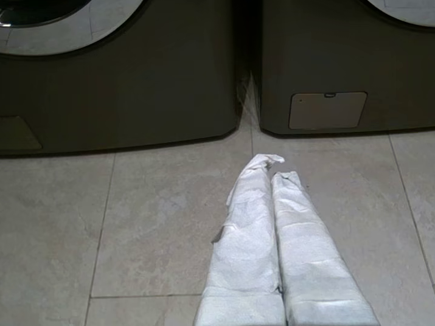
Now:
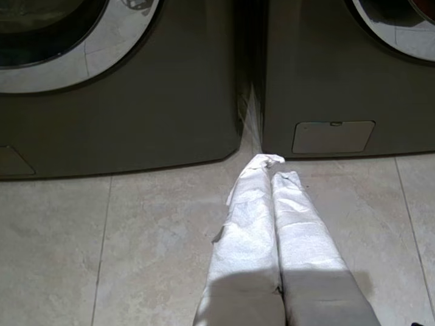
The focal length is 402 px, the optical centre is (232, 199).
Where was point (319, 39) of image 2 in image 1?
[310, 2]
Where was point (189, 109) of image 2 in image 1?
[190, 79]
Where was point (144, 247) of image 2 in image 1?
[145, 216]
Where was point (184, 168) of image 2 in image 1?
[185, 145]
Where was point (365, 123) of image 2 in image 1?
[358, 94]
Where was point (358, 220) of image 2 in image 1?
[353, 191]
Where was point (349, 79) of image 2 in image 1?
[340, 45]
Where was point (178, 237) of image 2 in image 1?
[178, 207]
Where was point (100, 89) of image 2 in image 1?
[106, 54]
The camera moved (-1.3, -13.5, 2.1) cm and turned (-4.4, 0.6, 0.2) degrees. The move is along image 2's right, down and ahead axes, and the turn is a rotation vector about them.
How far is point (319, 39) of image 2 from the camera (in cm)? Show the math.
Same point in image 1: (310, 2)
Lens distortion: small
Without the rotation = (310, 2) rotated by (4.4, -0.6, -0.2) degrees = (308, -38)
Shift in y = -38 − 39 = -77 px
Pixels from centre = -38 − 199 = -237 px
Depth = (focal length × move down − pixels from centre × move ahead) ÷ shift = (402 × (-13.5) − (-237) × 2.1) ÷ (-77) = (-5427 − (-497.7)) ÷ (-77) = -4929.3 ÷ (-77) = 64.0 cm
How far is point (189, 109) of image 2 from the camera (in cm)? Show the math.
Same point in image 1: (190, 79)
Lens distortion: small
Without the rotation = (190, 79) rotated by (4.4, -0.6, -0.2) degrees = (184, 45)
Shift in y = 45 − 109 = -64 px
Pixels from centre = 45 − 199 = -154 px
Depth = (focal length × move down − pixels from centre × move ahead) ÷ shift = (402 × (-13.5) − (-154) × 2.1) ÷ (-64) = (-5427 − (-323.4)) ÷ (-64) = -5103.6 ÷ (-64) = 79.7 cm
